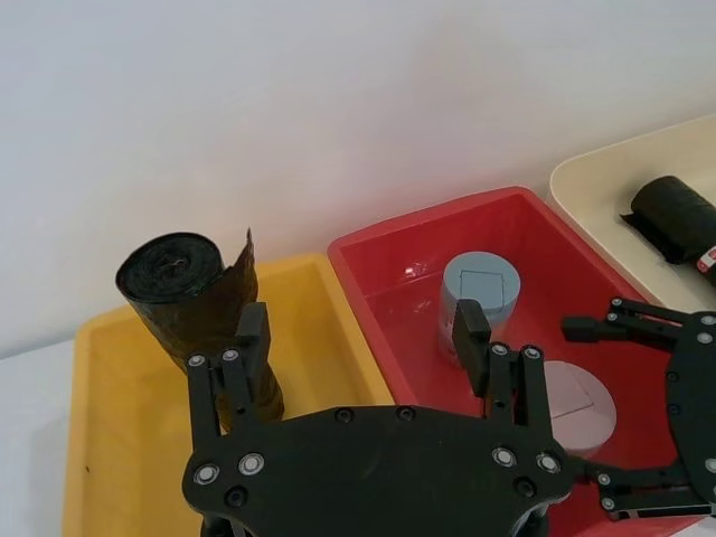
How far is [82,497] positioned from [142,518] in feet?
0.196

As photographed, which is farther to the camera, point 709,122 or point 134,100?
point 709,122

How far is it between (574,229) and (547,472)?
29.0cm

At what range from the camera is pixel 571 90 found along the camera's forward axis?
39.5 cm

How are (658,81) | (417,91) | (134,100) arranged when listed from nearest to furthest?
(134,100) < (417,91) < (658,81)

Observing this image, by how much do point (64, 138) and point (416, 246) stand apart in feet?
0.873

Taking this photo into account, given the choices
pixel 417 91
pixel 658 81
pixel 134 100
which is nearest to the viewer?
pixel 134 100

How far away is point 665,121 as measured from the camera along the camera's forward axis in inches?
18.46

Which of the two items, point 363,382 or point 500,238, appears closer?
point 363,382

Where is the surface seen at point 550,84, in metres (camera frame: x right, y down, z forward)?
(0.170, -0.163, 0.383)

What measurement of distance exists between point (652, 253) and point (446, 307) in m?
0.273

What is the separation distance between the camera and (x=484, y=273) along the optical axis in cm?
30.1

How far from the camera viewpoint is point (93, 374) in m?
0.297

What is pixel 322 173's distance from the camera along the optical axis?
14.10 inches

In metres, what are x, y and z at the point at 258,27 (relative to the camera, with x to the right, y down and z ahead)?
(-0.060, -0.149, 0.268)

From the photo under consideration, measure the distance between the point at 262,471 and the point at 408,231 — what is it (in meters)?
0.284

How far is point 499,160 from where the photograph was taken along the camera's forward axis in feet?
1.383

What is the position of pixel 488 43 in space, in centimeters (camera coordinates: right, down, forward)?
(10.1, -17.4, 33.4)

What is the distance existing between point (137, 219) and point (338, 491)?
11.42 inches

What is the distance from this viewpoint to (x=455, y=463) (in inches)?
4.05

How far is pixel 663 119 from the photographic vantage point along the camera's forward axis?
46.6cm

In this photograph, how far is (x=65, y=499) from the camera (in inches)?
9.34

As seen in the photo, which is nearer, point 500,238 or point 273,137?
point 273,137
